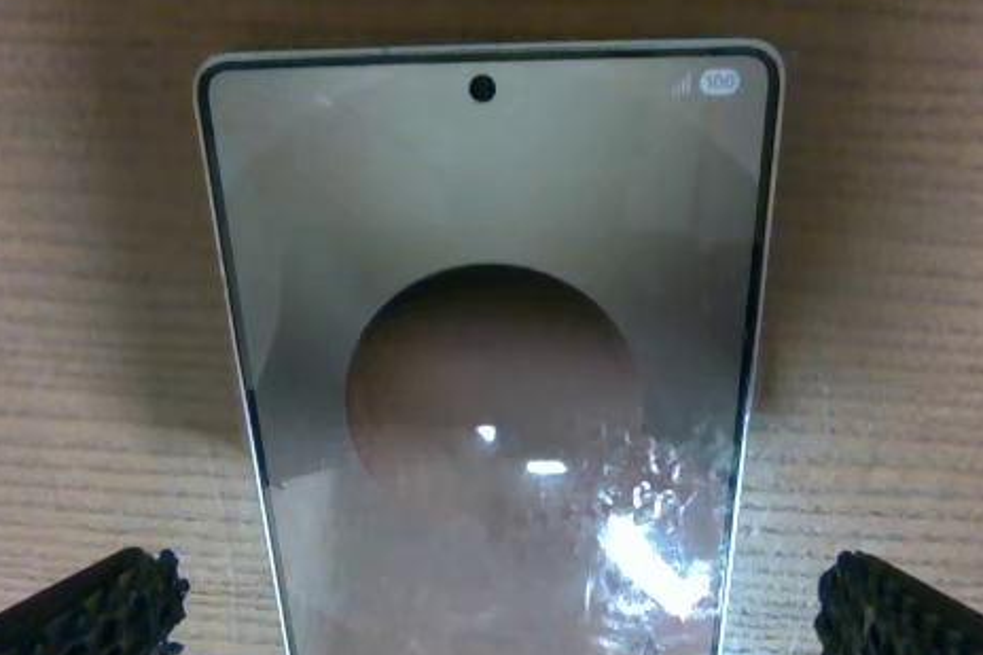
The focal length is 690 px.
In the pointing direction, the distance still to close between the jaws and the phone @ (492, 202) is 0.028 m.
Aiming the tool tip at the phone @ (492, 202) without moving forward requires 0.000 m left and 0.047 m up.
